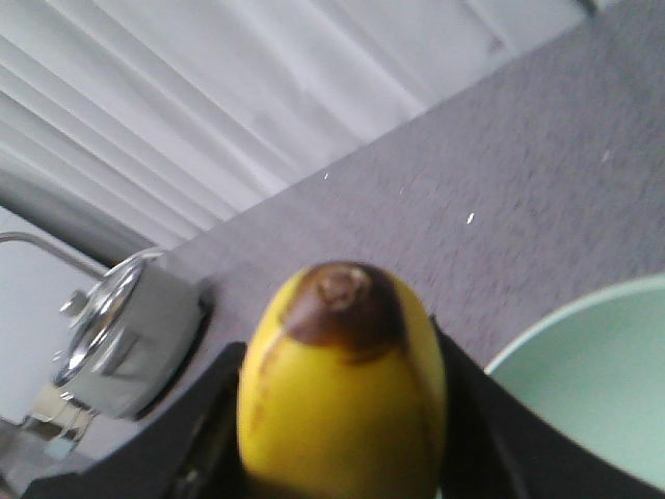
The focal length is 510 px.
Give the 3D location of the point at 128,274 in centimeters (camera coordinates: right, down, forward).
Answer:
(-34.1, 6.3, 87.3)

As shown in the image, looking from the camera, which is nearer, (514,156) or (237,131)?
(514,156)

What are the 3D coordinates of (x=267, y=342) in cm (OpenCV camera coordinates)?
(-1.0, 1.6, 8.0)

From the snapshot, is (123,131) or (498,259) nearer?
(498,259)

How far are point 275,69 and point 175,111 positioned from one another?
0.856 feet

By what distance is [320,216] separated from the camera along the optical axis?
0.772m

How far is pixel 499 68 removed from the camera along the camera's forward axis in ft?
2.003

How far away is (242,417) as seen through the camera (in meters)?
0.079

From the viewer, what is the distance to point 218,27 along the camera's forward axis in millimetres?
702

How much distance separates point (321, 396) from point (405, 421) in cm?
1.4

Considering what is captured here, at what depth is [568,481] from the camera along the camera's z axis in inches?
2.51

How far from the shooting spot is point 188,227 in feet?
4.213

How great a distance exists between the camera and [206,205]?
115.4 cm

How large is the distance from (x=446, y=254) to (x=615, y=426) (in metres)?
0.255

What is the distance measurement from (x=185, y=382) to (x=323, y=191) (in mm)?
368

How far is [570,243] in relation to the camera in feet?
1.264

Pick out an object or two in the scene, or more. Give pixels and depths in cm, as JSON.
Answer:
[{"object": "metal kettle", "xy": [115, 344], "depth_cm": 76.4}, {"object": "banana", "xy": [343, 386], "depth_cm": 7.2}]

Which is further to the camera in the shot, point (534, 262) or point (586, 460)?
point (534, 262)
